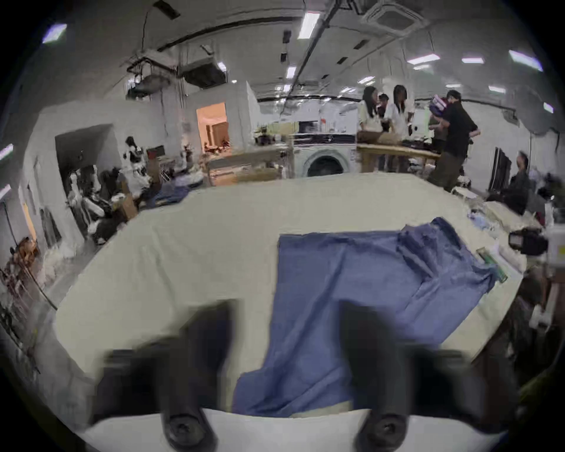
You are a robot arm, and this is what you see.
From this vantage point, how far off is the point at x=217, y=292 (mm)? -> 321
how far between the point at x=217, y=292 and the point at x=159, y=162
(Unit: mm) -> 4905
Find the distance between the point at x=331, y=364 and the camera. (Unit: mm) -> 188
quick check: the point at x=251, y=350 or the point at x=159, y=162 closer to cam? -> point at x=251, y=350
distance from the point at x=251, y=350 to the point at x=235, y=251 (mm)? -> 271
Distance from camera to the point at x=235, y=251: does it exceed 1100 millimeters? -> No.
Looking at this photo, what's the depth of the point at x=172, y=118 (mm)? -> 4017
The point at x=403, y=190: more than 450 millimeters from the lens or not? -> Yes.
